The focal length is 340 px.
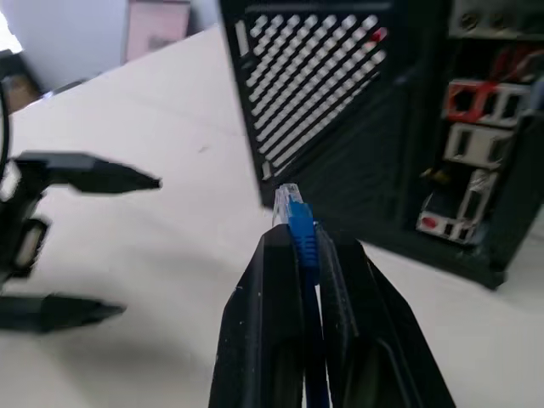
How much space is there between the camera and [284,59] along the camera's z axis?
19.8 cm

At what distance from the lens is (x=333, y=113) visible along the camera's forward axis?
0.669 ft

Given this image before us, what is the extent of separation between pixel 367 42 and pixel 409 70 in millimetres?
25

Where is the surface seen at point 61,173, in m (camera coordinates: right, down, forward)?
(-0.116, -0.017, 0.187)

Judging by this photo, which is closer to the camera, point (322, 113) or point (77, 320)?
point (77, 320)

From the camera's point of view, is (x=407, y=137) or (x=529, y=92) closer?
(x=529, y=92)

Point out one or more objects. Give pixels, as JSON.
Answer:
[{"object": "blue ethernet cable", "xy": [299, 228]}]

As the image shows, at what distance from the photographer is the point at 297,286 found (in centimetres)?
6.6

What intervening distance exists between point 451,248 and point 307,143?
0.119 m

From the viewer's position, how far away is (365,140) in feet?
0.668

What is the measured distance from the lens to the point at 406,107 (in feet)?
0.580

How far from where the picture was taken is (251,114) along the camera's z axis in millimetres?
241

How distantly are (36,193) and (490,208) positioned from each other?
0.255m

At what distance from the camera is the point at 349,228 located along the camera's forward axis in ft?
0.856

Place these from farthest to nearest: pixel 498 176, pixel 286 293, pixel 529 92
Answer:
pixel 498 176, pixel 529 92, pixel 286 293

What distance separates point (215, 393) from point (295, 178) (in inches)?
8.31

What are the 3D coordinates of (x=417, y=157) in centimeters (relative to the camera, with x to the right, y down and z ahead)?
(8.7, -2.7, 19.3)

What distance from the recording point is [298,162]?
0.804 ft
